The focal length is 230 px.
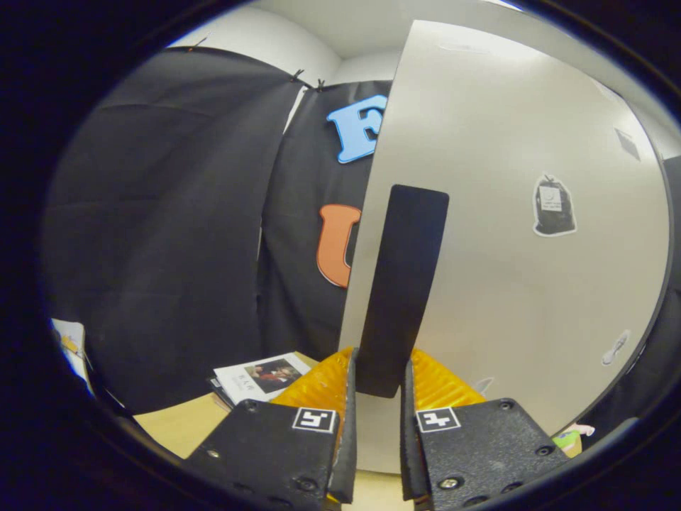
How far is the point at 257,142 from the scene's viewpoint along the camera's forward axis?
31.39 inches

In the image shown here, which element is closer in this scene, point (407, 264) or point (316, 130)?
point (407, 264)

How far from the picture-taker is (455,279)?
0.154m

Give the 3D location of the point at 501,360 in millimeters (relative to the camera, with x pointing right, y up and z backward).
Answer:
(134, -104, -139)

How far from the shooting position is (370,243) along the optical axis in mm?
165

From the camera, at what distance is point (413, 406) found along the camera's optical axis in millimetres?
71

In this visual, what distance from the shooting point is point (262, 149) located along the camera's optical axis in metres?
0.827

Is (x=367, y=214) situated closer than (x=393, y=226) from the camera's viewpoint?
No

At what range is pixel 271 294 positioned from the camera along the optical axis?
0.914 metres

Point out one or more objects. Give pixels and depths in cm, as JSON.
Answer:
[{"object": "pale cabinet door", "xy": [523, 284], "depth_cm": 13.4}, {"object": "black vertical handle", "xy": [403, 277], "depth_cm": 11.5}]

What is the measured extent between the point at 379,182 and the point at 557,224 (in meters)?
0.154

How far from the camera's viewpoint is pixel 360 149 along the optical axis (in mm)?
768

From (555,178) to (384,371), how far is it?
0.713 ft

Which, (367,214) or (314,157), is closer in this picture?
(367,214)

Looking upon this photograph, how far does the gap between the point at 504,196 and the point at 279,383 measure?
46.0 centimetres

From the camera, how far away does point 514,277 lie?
13.7cm

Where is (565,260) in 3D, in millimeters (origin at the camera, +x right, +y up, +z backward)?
(179, -3, -117)

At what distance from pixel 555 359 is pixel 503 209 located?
16.5 centimetres
